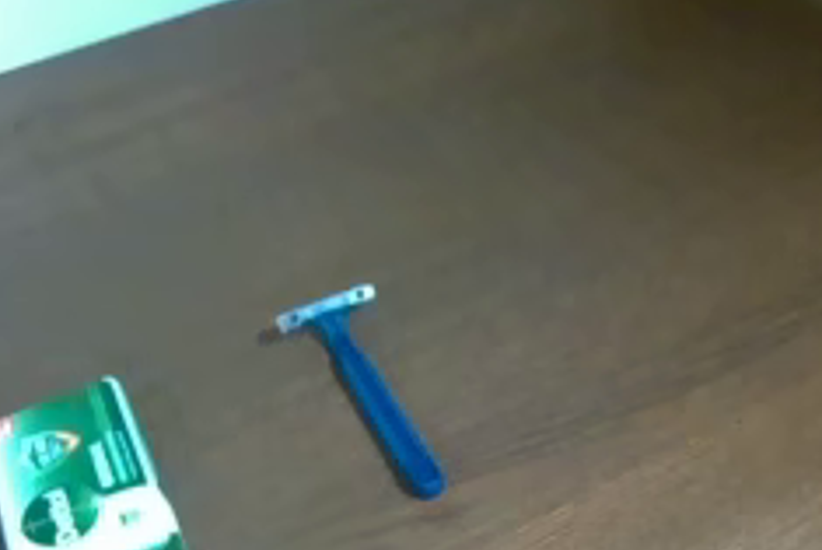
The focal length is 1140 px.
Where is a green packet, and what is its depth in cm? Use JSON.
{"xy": [89, 523], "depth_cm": 40.2}
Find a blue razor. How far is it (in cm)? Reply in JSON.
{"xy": [320, 313], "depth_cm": 49.9}
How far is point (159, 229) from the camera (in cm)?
55.4
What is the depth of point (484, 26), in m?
0.68
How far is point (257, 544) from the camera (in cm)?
42.8
